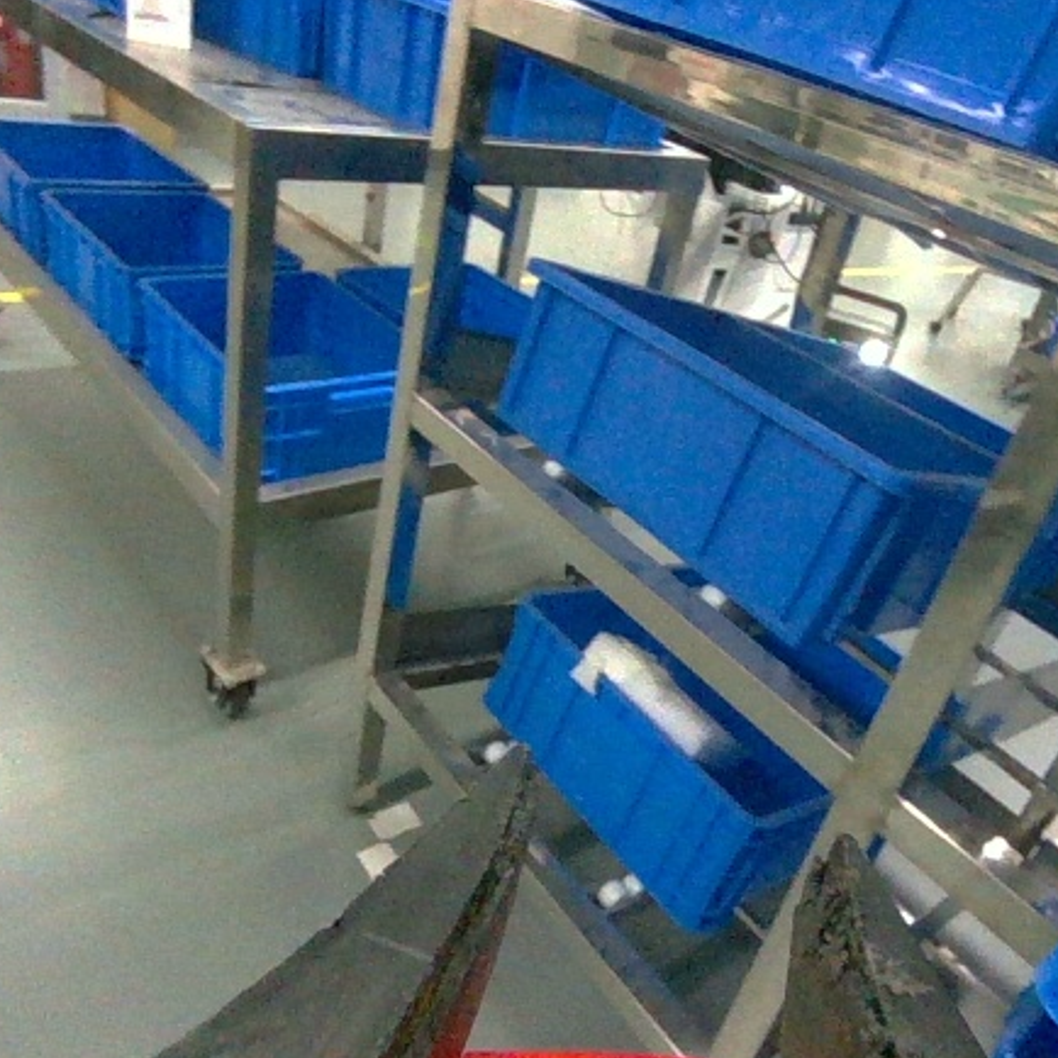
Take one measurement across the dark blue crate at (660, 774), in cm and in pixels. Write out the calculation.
Real span ≈ 41.6 cm
Endpoints: (512, 642), (777, 879)
Apparent span = √((777 − 512)² + (879 − 642)²) = 356 px
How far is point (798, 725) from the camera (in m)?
0.748
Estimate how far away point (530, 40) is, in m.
0.833
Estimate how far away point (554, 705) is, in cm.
118.0
